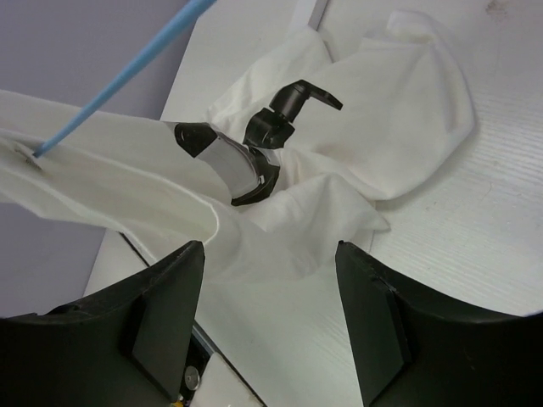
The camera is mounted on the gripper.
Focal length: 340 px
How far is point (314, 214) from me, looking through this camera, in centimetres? Approx. 28.5 centimetres.
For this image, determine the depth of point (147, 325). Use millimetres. Approx. 84 millimetres.
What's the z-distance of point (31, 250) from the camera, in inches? Approx. 23.5 inches.
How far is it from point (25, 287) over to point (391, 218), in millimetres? Approx. 661 millimetres.
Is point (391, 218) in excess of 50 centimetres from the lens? No.
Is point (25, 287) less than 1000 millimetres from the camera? Yes.
